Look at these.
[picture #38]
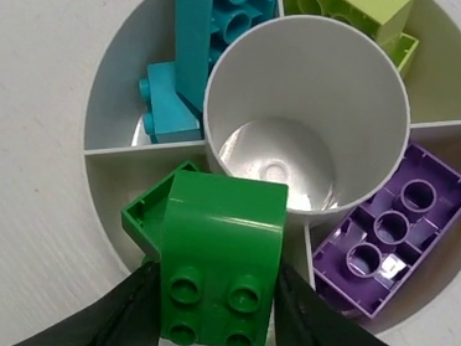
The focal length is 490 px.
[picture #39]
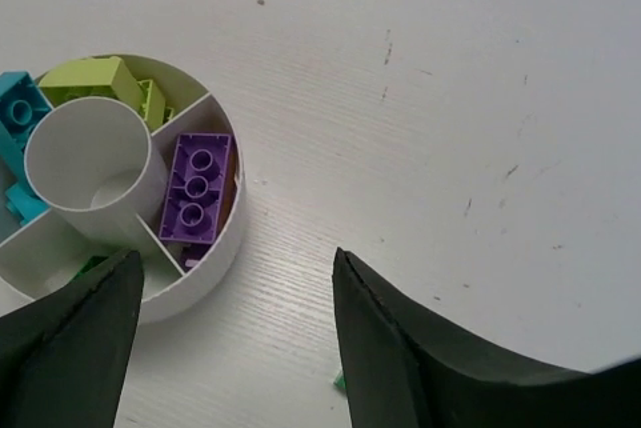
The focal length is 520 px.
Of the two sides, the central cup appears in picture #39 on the left.
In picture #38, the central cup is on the right.
